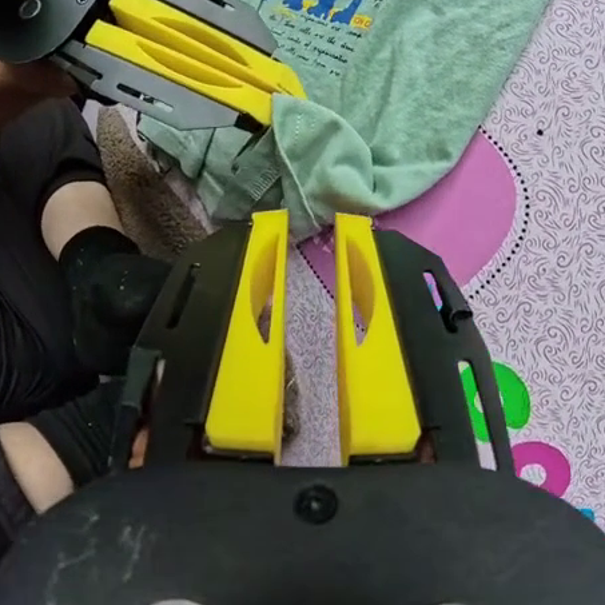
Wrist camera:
Input: Any idea how far the point at <569, 285> is from the point at <524, 215>?
A) 0.061m B) 0.039m
Output: A
Input: From the camera, how far is the point at <590, 426>?
A) 0.229m B) 0.502m C) 0.105m D) 1.097m
Output: A
Input: What's farther from the viewpoint: the point at <347, 522> or the point at <446, 99>?
A) the point at <347, 522> B) the point at <446, 99>
Output: B
Input: Tell me the distance between the camera and the point at <569, 285>.
A) 0.229m B) 0.143m
Output: A
Input: How far away does the point at <512, 239> sit from the point where this was shot?
A) 0.252m B) 0.121m C) 0.058m D) 0.028m
Output: A
Input: Using depth, how far is the point at <446, 99> from the point at <472, 28>?
A) 0.132m B) 0.062m
Output: B
Input: Looking at this photo, what's the depth of the point at <472, 28>?
A) 0.220m B) 0.128m C) 0.074m D) 0.380m
Output: A
Input: The point at <512, 239> from the point at <590, 426>, distance?
A) 0.328m B) 0.156m
Output: B
